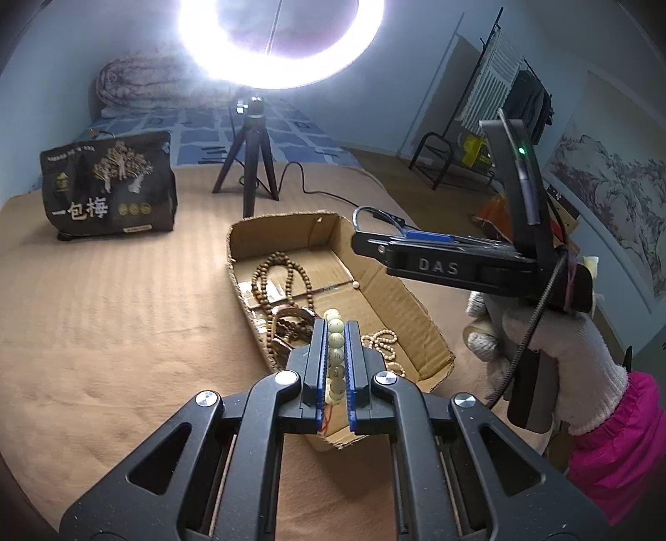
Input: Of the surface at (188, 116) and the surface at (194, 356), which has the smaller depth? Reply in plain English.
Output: Between the surface at (194, 356) and the surface at (188, 116), the nearer to the camera turns out to be the surface at (194, 356).
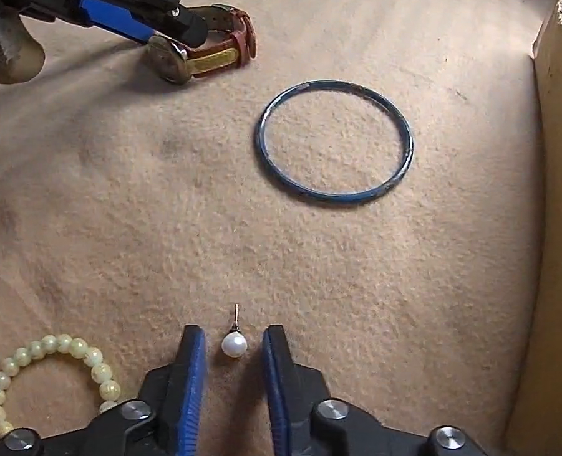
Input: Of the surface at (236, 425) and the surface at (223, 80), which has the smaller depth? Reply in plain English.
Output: Between the surface at (223, 80) and the surface at (236, 425), the nearer to the camera turns out to be the surface at (236, 425).
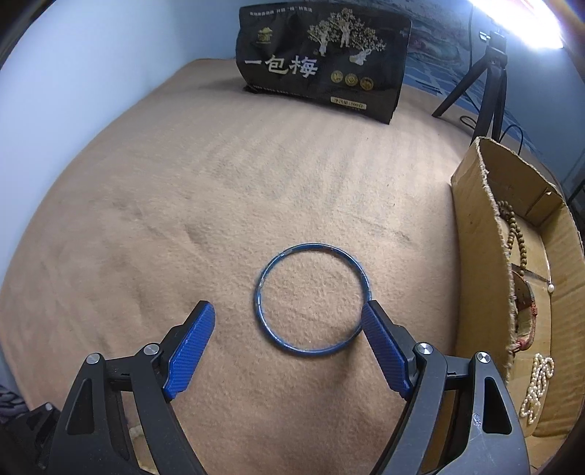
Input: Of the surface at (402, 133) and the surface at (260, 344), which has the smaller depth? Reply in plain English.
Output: Between the surface at (260, 344) and the surface at (402, 133), the nearer to the camera turns out to be the surface at (260, 344).
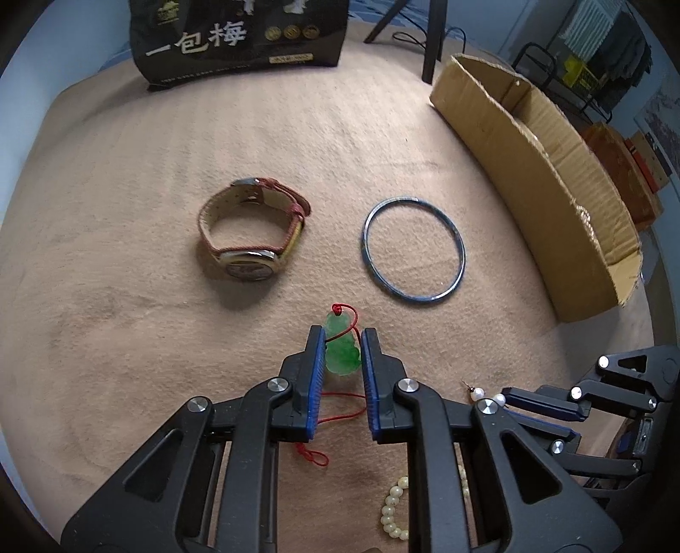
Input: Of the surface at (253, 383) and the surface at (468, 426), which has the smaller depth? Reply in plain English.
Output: Between the surface at (468, 426) and the surface at (253, 383), the nearer to the camera turns out to be the surface at (468, 426).
